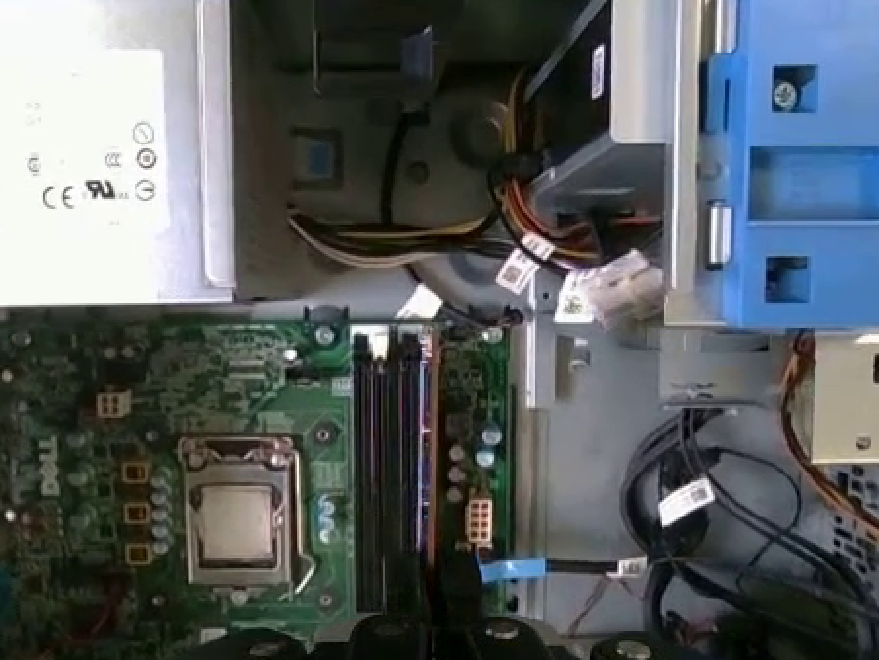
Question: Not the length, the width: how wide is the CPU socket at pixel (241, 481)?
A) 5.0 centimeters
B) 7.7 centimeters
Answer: A

